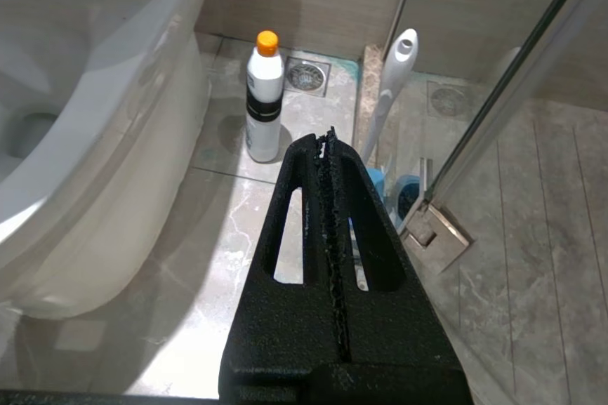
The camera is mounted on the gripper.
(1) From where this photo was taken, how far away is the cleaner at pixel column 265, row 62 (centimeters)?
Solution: 67
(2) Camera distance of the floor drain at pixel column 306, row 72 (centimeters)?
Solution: 97
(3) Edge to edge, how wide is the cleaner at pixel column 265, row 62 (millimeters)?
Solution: 56
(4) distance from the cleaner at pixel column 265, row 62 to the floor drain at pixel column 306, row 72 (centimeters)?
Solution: 31
